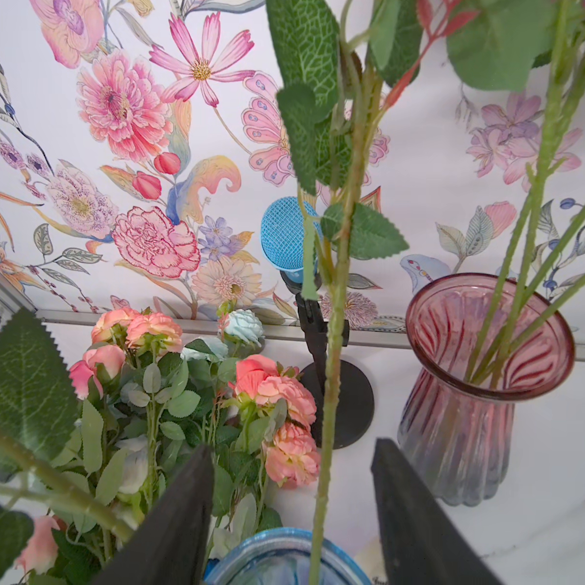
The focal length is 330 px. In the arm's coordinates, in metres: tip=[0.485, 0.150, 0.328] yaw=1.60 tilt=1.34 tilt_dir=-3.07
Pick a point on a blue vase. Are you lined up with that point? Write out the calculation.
Blue vase: pixel (285, 554)
Where the gripper would land if it went straight down: (331, 553)
Offset right in the image: about -0.024 m
Offset up in the image: about 0.002 m
Image right, in the arm's axes = (cos(yaw), sin(yaw)) = (cos(1.60), sin(1.60)) = (-0.029, 1.000)
Image up, in the arm's axes = (-sin(yaw), cos(yaw)) = (-1.000, -0.029)
Move = offset right * image right + offset up * image up = -0.024 * (-0.029, 1.000) + 0.002 * (-1.000, -0.029) = (-0.001, -0.024) m
Goal = tip + move = (0.485, 0.150) + (-0.001, -0.024) = (0.484, 0.126) m
Length of the move = sqrt((-0.001)^2 + (-0.024)^2) = 0.024 m
Lined up (within 0.02 m)? 0.024 >= 0.02, so no
